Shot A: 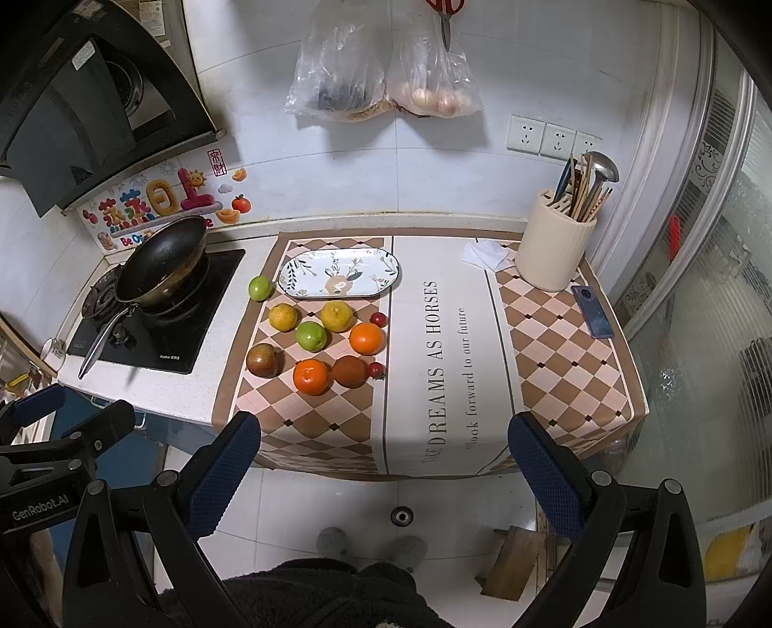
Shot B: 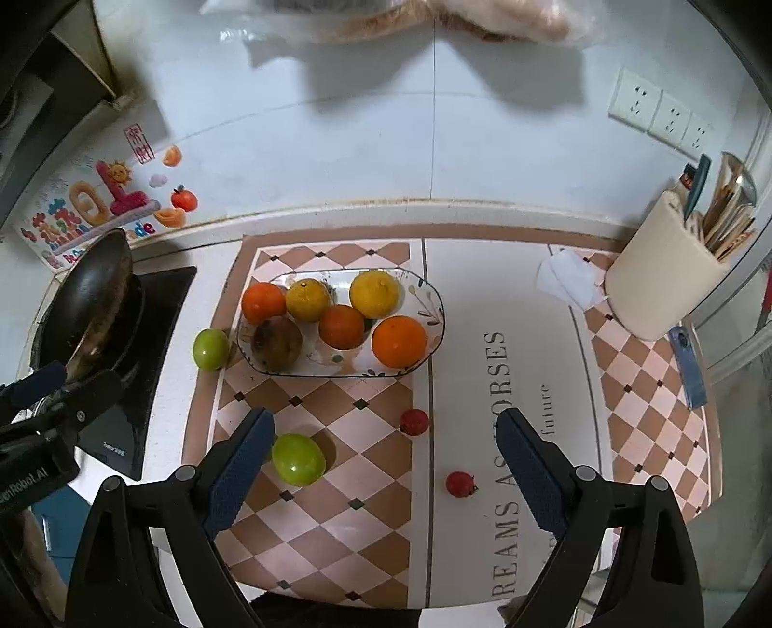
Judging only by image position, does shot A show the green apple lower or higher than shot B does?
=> Higher.
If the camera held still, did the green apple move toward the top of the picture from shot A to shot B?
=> No.
